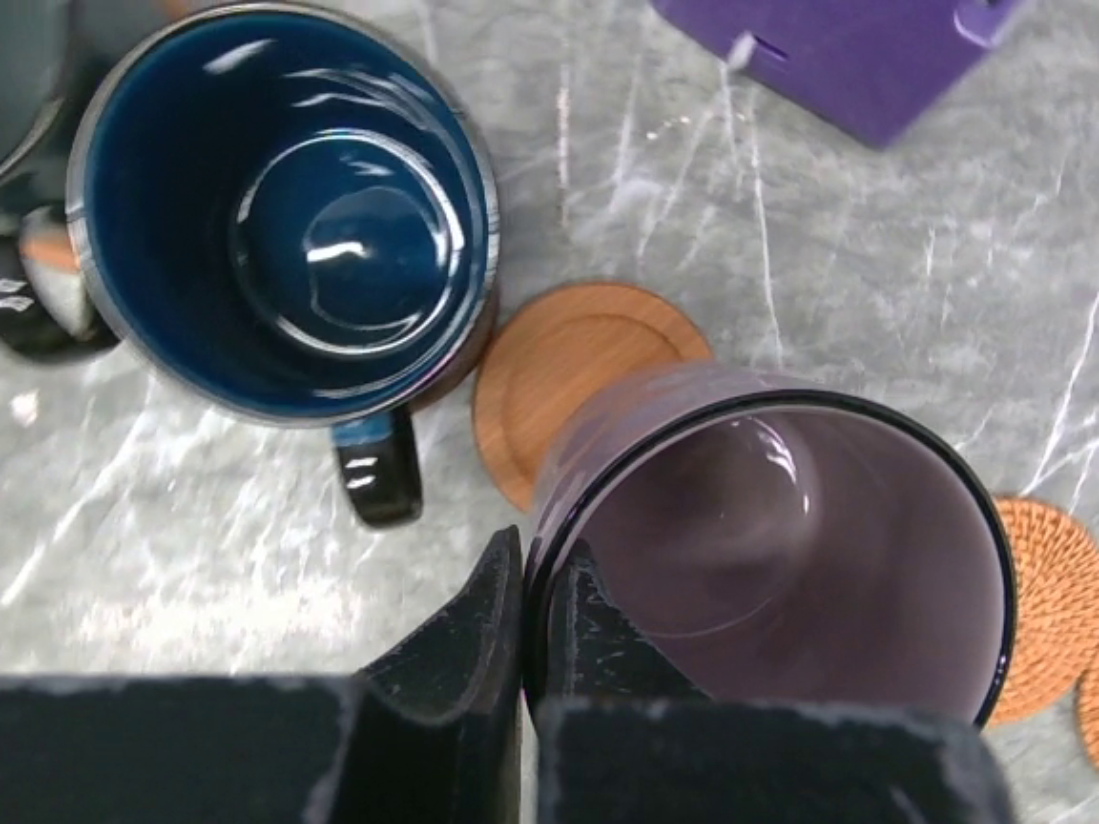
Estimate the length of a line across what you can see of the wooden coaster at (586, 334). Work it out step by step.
Actual span ~ 8.1 cm
Edges: (479, 446), (658, 297)
Apparent span = sqrt((658 - 479)**2 + (446 - 297)**2) = 233 px
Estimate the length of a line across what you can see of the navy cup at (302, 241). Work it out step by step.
Actual span ~ 8.6 cm
Edges: (193, 389), (428, 72)
Apparent span = sqrt((428 - 193)**2 + (389 - 72)**2) = 395 px
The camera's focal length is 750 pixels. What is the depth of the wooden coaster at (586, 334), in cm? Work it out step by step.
Depth = focal length * actual span / apparent span = 750 * 8.1 / 233 = 26.1 cm
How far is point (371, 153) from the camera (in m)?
0.224
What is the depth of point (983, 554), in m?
0.137
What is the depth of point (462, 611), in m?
0.101
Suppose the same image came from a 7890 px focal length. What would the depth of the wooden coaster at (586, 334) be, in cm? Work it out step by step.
Depth = focal length * actual span / apparent span = 7890 * 8.1 / 233 = 274.3 cm
